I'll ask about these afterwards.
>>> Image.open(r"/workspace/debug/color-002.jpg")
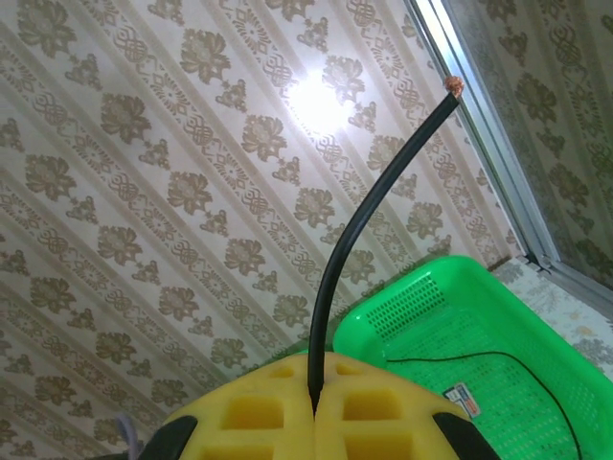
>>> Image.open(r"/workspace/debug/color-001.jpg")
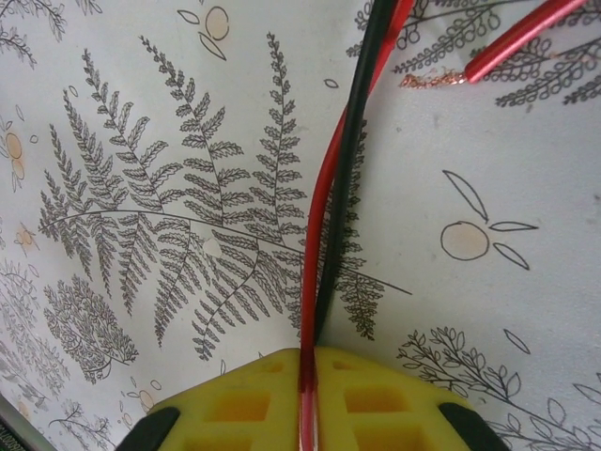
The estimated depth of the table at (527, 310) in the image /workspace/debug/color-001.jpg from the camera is 6.6 cm.
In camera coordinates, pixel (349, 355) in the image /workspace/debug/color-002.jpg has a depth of 60.6 cm.
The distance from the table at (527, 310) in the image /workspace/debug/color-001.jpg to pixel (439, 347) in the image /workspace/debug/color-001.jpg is 1.9 cm.
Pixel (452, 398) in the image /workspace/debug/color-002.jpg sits 52.7 cm from the camera.
